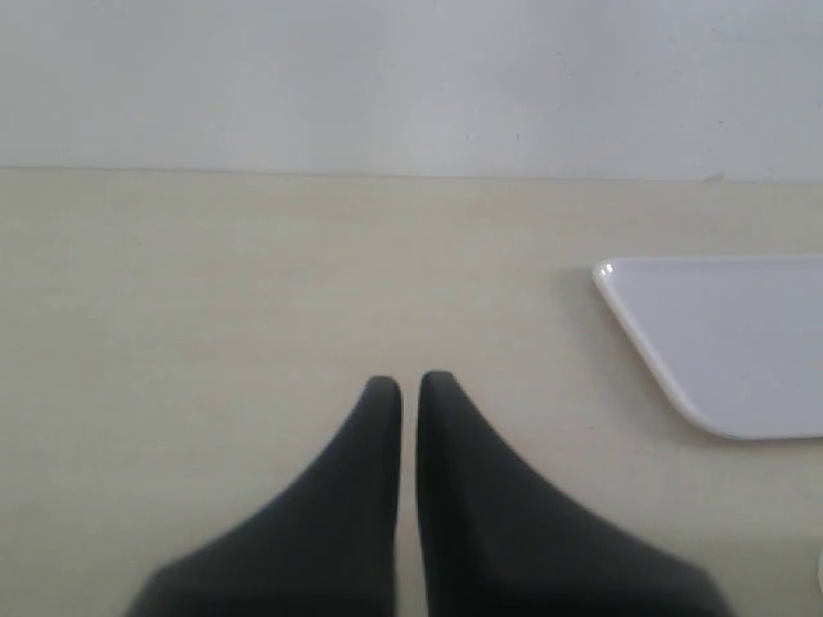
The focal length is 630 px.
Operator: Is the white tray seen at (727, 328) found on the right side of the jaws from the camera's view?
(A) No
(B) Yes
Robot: (B) Yes
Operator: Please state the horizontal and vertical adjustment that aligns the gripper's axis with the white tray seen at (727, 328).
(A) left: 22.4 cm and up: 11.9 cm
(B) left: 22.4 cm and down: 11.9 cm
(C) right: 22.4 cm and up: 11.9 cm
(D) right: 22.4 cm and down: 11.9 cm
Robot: (D) right: 22.4 cm and down: 11.9 cm
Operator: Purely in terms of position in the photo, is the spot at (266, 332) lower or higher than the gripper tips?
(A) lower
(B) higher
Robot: (B) higher
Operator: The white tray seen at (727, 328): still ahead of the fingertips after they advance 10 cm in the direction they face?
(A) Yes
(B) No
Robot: (A) Yes
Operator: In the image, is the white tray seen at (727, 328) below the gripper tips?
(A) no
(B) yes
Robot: (A) no
